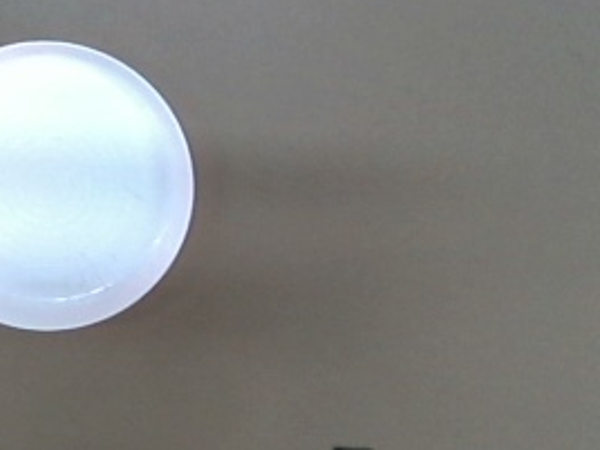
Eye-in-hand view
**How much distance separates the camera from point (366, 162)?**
0.582 m

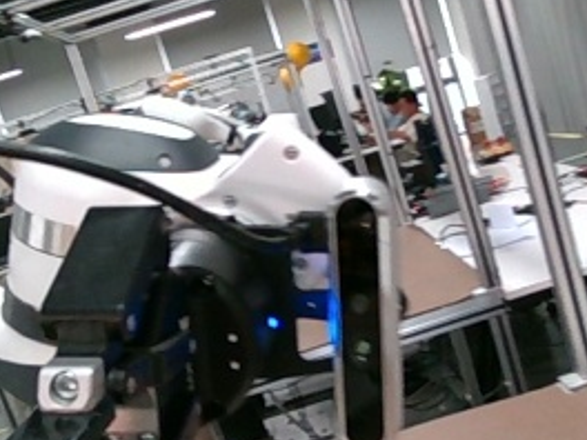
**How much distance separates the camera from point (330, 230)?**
0.365 m

